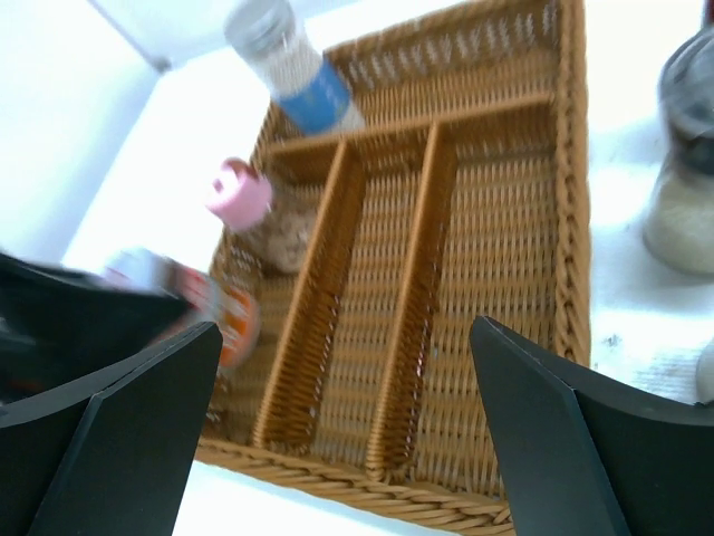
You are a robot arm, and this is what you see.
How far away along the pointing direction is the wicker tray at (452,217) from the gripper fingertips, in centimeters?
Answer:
~18 centimeters
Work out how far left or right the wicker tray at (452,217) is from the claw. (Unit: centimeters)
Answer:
right: 8 centimeters
